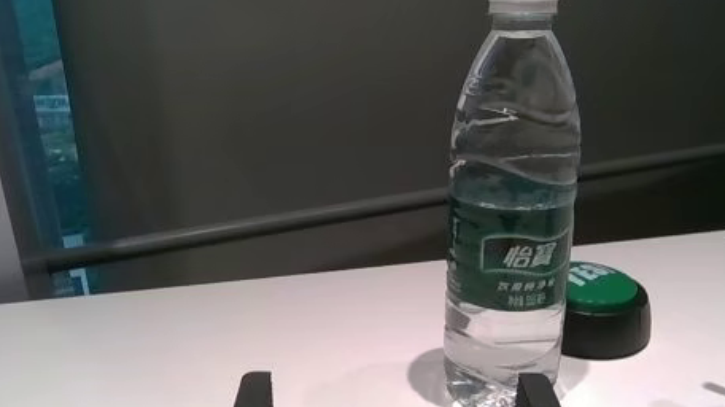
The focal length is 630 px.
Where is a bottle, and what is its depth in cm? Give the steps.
Location: (514, 170)
Edge pixels: (450, 193), (574, 197)
Span in the image = √((574 − 450)² + (197 − 193)²) = 124 px
Actual span ≈ 5.8 cm
Depth = focal length × actual span / span in the image = 630 × 5.8 / 124 = 29.5 cm
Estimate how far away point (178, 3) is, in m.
0.82
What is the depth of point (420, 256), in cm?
107.4
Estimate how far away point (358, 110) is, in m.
0.95
